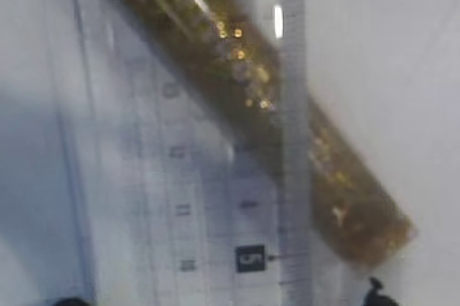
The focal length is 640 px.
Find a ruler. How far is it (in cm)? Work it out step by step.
Position in the image: (219, 270)
Edges: (118, 208), (309, 201)
Span in pixels = sqrt((309 - 118)**2 + (208 - 201)**2) = 191 px
Physical span ~ 3.5 cm
Distance = focal length * physical span / span in pixels = 640 * 3.5 / 191 = 11.7 cm
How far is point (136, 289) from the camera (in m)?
0.121
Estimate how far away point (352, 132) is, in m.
0.112
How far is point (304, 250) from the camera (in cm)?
11.2
